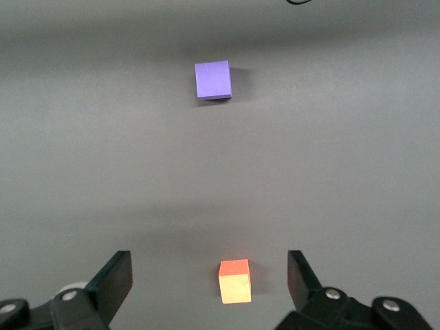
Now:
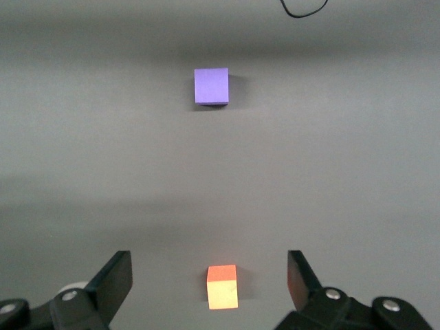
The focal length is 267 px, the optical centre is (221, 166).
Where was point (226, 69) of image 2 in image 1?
[226, 62]
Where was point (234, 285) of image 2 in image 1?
[246, 279]
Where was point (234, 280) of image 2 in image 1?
[246, 275]
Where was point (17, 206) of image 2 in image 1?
[37, 207]
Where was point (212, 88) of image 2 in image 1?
[213, 81]
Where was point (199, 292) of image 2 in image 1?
[213, 287]
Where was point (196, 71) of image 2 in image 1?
[196, 65]
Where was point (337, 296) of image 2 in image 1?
on the gripper
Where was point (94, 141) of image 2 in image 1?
[104, 141]
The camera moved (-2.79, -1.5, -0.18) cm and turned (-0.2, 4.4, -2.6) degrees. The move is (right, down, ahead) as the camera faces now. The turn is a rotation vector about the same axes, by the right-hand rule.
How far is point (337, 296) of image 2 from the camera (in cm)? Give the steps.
In image 1: it moves with the camera, so can't triangulate
Estimated depth: about 10.1 cm
